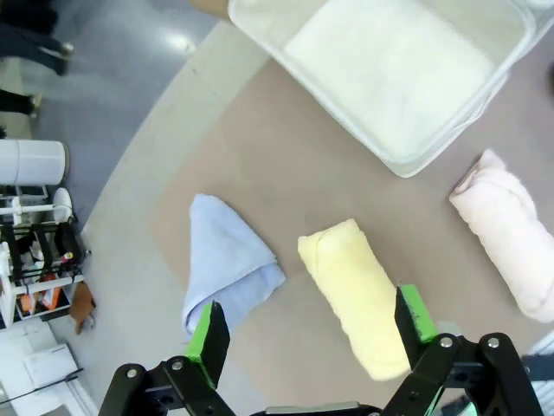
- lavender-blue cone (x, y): [227, 264]
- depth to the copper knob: Copper knob not visible
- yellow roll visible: Yes
